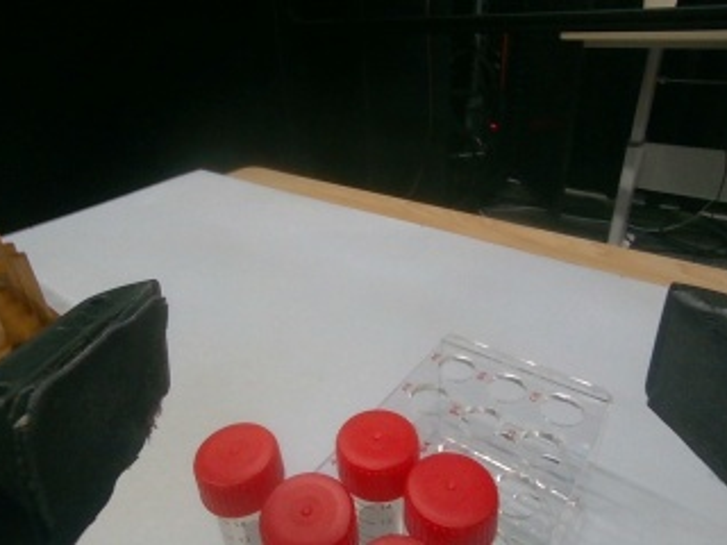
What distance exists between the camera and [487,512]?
0.341 ft

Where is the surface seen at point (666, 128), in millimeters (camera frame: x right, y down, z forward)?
(1046, -498, 1707)

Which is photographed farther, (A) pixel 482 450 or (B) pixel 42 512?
(A) pixel 482 450

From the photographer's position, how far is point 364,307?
0.403m

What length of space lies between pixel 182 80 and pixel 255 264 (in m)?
1.054

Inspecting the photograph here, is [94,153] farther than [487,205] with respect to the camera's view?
No

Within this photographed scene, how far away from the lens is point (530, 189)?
6.566ft

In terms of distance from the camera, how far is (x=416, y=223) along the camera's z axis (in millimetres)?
539

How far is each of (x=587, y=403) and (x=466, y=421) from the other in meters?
0.051

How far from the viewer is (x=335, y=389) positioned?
320 millimetres

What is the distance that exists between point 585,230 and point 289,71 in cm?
124.1

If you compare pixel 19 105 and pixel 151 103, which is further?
pixel 151 103

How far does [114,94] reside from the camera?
1175 mm

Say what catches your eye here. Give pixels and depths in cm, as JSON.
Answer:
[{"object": "red-capped vials", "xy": [375, 471], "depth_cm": 11.4}]

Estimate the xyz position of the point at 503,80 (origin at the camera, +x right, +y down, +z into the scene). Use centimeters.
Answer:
(58.9, -81.1, 208.6)

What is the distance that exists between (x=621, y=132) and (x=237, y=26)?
4.882 ft

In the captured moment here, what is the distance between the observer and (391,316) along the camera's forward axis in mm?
390

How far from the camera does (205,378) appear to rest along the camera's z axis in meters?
0.336
